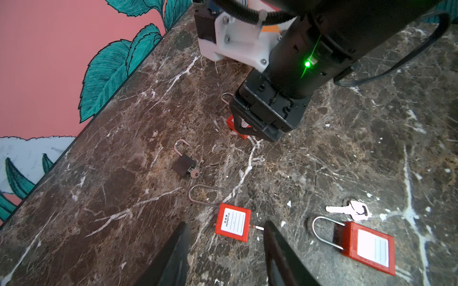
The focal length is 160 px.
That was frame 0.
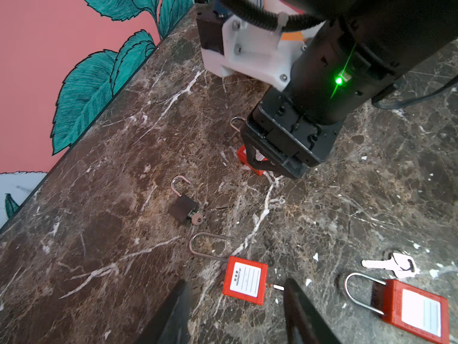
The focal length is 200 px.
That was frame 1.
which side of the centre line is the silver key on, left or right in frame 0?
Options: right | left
right
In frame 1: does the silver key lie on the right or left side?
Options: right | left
right
